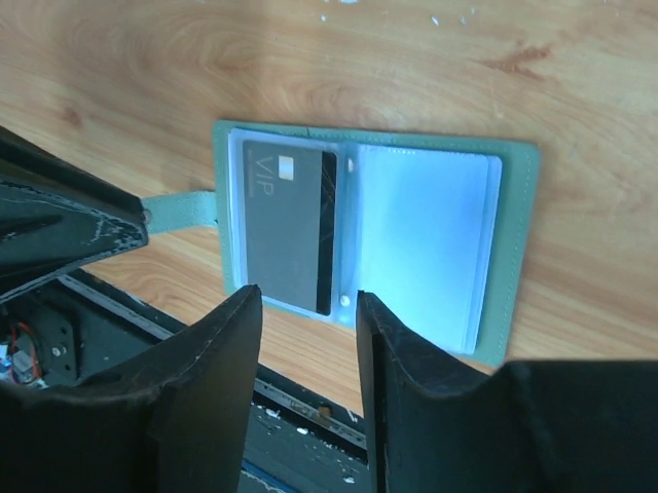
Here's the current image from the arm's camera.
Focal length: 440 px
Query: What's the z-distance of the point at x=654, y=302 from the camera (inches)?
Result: Approx. 7 in.
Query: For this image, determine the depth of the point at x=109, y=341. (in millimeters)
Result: Approx. 347 mm.
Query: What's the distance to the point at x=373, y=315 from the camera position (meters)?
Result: Approx. 0.11 m.
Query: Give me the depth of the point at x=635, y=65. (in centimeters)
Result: Approx. 15 cm.
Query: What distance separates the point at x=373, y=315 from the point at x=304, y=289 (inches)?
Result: Approx. 5 in.
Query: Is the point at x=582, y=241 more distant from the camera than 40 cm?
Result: Nope.
